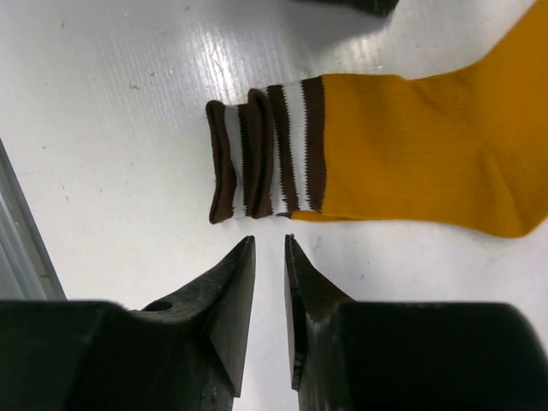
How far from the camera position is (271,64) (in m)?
0.19

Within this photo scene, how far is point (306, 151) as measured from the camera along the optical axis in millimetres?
193

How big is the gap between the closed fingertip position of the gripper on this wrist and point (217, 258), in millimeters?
87

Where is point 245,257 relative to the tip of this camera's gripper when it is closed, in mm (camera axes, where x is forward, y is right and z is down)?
(-32, -7, 0)

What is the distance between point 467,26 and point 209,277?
7.14 inches

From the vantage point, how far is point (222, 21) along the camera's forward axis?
193 mm

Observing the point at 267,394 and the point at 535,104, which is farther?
the point at 267,394

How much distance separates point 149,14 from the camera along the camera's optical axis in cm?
19.8

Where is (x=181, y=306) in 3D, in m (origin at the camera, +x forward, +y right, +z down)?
(0.075, -0.022, 0.023)

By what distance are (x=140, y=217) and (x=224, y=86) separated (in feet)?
0.34

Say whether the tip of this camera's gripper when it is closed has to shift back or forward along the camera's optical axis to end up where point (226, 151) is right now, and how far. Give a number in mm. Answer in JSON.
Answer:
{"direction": "forward", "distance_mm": 47}

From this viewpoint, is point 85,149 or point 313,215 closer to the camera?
point 313,215

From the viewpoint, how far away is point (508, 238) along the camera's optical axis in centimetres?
17.9

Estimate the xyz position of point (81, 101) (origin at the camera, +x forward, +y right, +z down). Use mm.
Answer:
(217, -130, -67)

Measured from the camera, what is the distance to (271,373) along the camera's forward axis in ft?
0.78

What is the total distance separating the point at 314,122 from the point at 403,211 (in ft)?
0.24

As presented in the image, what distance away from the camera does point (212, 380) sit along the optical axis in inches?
2.57

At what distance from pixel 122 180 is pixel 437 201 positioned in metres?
0.20

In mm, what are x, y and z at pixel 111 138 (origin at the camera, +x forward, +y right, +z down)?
(219, -111, -43)

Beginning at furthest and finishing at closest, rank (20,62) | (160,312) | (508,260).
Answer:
(20,62), (508,260), (160,312)

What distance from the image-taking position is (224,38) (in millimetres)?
195

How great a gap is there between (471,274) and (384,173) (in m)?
0.08

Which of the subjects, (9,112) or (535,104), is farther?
(9,112)

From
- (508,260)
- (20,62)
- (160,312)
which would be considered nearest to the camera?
(160,312)

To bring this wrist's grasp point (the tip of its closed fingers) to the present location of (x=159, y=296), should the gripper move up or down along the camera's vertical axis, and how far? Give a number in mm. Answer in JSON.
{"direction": "down", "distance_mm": 48}

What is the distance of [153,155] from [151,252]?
0.07 m

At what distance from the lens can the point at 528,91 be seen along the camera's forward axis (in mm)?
172
